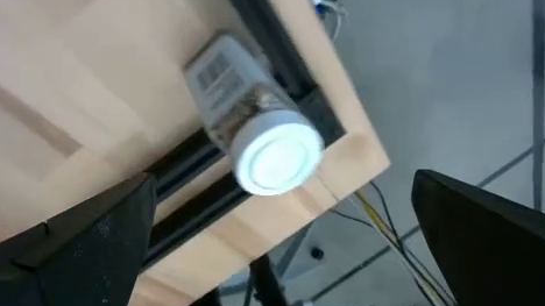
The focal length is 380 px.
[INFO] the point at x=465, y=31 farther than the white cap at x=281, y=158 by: 134.9 centimeters.
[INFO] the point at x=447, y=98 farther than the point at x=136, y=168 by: 145.4 centimeters.
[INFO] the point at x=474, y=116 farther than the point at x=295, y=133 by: 173.0 centimeters.
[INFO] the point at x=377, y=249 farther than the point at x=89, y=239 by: 230.3 centimeters.
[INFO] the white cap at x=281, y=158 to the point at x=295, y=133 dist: 1.5 centimeters.
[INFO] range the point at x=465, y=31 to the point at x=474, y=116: 53.5 centimeters.
